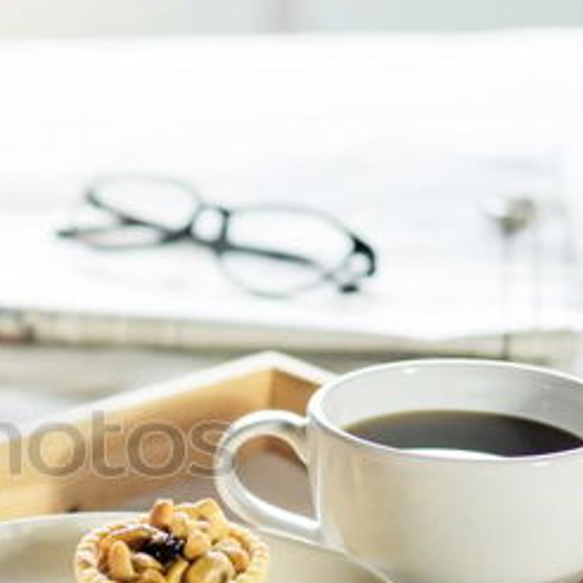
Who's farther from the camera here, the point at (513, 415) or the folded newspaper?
folded newspaper
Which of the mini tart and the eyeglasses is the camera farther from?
eyeglasses
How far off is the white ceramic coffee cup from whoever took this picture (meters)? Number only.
0.969
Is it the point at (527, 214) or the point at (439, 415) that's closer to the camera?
point at (439, 415)
